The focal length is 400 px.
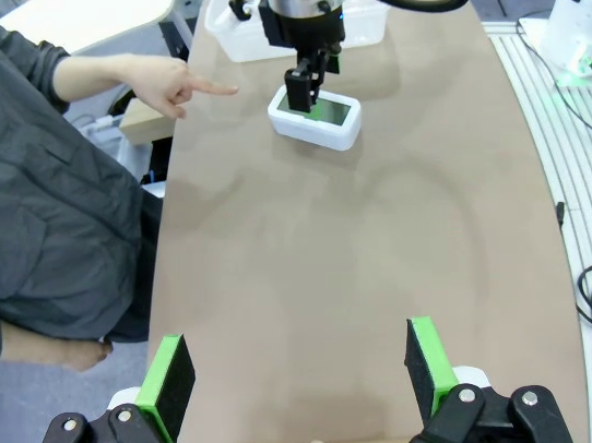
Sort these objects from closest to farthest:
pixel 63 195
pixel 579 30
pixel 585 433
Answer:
pixel 585 433 → pixel 63 195 → pixel 579 30

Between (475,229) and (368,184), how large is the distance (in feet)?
0.543

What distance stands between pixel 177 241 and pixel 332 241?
0.767ft

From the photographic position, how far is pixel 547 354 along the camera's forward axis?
0.421 metres

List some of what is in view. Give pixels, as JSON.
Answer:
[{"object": "clock", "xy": [316, 117]}]

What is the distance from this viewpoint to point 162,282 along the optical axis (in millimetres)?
561

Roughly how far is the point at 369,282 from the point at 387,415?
0.568 feet

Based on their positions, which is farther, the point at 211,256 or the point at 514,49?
the point at 514,49

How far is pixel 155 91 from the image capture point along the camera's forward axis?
524mm

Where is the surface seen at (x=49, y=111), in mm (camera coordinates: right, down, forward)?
(-405, -182, 549)

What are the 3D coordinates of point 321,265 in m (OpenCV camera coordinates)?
(0.034, 0.059, 0.529)

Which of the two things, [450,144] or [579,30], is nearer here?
[450,144]

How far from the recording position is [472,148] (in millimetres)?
558

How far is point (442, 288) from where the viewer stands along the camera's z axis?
1.592ft

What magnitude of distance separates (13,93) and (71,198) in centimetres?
20.0

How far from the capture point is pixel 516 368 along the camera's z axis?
424 mm

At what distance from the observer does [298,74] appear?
0.439 m

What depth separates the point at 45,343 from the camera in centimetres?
57.1
